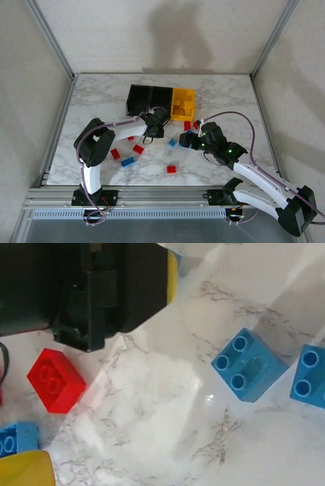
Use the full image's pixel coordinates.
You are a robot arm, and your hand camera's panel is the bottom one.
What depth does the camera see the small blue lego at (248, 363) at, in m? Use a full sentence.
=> The camera is separated from the small blue lego at (248, 363) by 0.229 m.
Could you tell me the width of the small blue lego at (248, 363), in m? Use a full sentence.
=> The width across the small blue lego at (248, 363) works out to 0.035 m.
